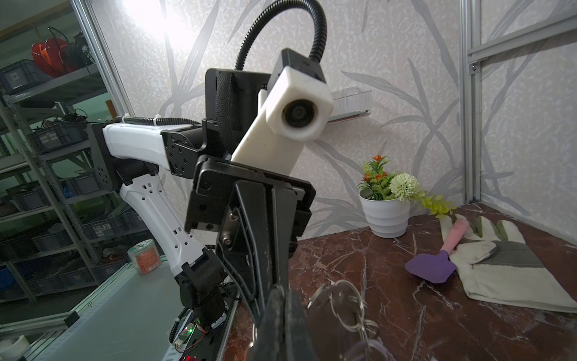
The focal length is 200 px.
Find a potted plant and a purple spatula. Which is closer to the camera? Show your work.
Potted plant: at (387, 191), depth ≈ 52.8 cm
Purple spatula: at (433, 267), depth ≈ 42.0 cm
Compare the depths: 42.0 < 52.8
Closer to the camera: purple spatula
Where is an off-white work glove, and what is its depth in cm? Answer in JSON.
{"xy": [503, 275], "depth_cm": 37.4}
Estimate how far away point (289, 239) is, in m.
0.13
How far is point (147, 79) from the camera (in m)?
0.65
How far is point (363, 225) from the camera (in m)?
0.72
